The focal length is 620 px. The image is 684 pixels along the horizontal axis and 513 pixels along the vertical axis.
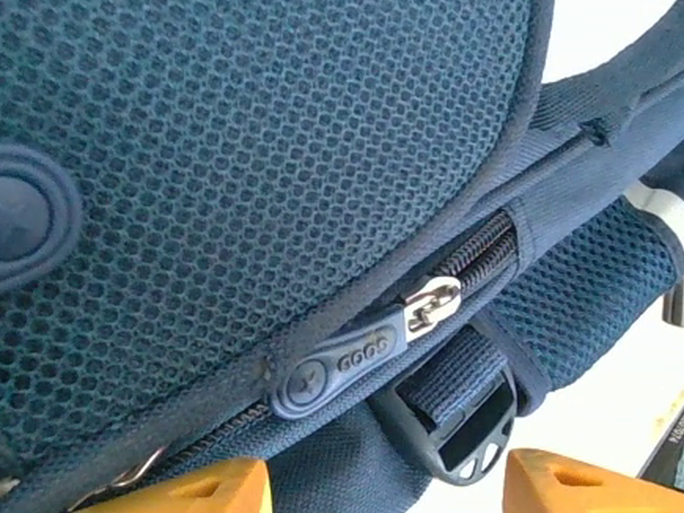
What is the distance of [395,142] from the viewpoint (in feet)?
0.279

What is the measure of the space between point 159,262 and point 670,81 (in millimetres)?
127

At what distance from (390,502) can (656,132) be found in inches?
4.41

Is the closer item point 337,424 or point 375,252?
point 375,252

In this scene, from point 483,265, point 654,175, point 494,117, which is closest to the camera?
point 494,117

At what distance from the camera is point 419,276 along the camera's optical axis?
0.119 meters

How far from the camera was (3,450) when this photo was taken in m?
0.066

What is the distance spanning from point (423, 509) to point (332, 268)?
14.9cm

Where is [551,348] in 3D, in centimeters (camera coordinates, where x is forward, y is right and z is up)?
(15.0, 5.2, -2.3)

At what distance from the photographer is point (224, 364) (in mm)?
79

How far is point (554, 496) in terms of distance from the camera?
7.3cm

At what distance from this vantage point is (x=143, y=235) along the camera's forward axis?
0.226ft

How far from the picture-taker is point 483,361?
136 mm

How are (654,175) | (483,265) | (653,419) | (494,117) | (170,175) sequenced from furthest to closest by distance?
1. (653,419)
2. (654,175)
3. (483,265)
4. (494,117)
5. (170,175)

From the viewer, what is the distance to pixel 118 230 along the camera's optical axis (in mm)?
67

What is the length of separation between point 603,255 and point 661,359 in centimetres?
23.2

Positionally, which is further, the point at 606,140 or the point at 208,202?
the point at 606,140

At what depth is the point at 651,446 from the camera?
1.208 ft

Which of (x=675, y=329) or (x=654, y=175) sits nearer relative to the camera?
(x=654, y=175)

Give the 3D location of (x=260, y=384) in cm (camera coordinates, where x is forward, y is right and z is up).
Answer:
(8.3, -1.1, -1.7)

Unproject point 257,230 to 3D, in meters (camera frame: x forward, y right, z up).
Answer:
(0.076, -0.010, 0.003)

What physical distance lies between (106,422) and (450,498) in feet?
0.561

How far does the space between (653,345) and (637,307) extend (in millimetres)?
200
